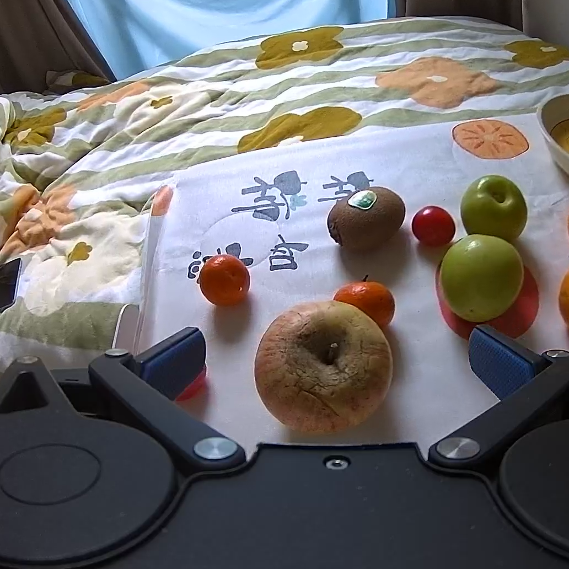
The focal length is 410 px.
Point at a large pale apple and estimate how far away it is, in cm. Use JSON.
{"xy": [323, 374], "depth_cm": 18.4}
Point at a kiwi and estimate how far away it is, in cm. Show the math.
Pixel: (366, 217)
Opposite edges: (331, 237), (404, 202)
Size in the image = √((404 − 331)² + (237 − 202)²) = 81 px
Actual size ≈ 6.1 cm
Depth = focal length × actual size / size in the image = 410 × 6.1 / 81 = 30.9 cm
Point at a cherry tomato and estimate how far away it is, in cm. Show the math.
Pixel: (433, 225)
Opposite edges: (417, 240), (449, 214)
Size in the image = √((449 − 417)² + (240 − 214)²) = 41 px
Actual size ≈ 3.1 cm
Depth = focal length × actual size / size in the image = 410 × 3.1 / 41 = 31.0 cm
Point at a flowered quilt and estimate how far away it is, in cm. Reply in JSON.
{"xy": [289, 75], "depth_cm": 101.5}
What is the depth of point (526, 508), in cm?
4.4
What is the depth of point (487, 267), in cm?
23.2
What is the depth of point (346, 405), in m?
0.179
